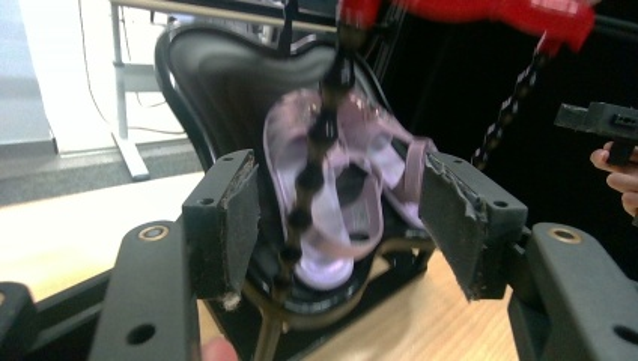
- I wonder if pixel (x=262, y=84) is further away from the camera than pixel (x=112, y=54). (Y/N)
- N
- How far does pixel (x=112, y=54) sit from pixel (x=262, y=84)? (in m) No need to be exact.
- 1.42 meters
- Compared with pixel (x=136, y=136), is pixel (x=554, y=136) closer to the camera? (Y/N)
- Y
